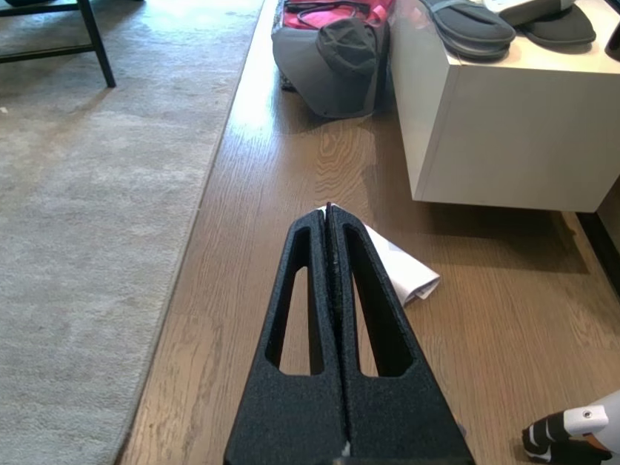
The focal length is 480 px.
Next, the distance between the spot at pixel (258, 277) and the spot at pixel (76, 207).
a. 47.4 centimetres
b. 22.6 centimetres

a.

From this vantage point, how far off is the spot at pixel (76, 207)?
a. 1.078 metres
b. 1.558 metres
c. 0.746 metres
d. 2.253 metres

a.

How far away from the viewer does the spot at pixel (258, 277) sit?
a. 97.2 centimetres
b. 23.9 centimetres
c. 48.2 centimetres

a.

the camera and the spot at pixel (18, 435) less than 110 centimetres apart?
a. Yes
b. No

a.

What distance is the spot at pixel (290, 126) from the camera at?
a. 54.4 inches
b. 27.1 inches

a.

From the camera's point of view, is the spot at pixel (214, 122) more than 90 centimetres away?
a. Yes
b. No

a.

